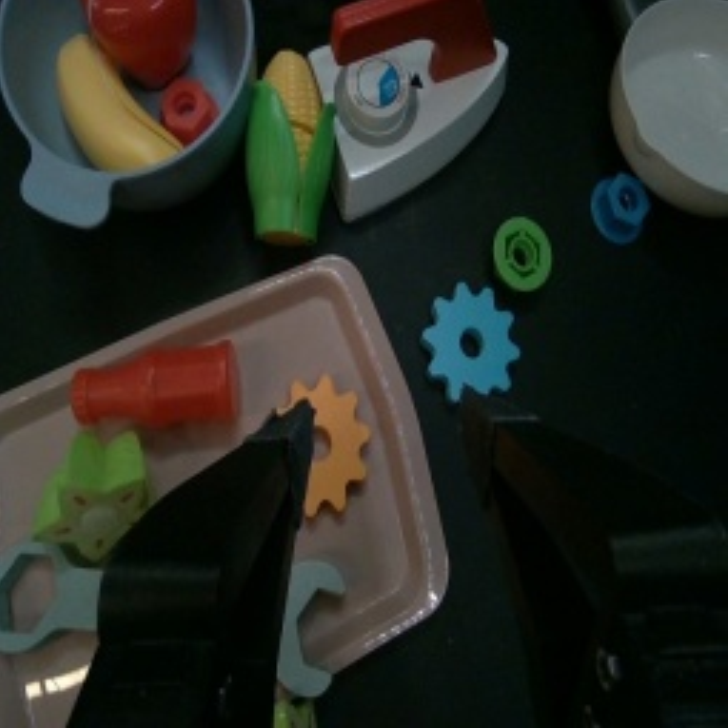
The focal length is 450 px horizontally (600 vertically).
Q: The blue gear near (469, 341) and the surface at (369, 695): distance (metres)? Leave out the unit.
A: 0.146
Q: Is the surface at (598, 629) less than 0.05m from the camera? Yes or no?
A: no
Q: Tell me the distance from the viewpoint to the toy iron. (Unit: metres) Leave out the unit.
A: 0.251
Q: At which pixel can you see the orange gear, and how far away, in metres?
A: (335, 449), 0.226m
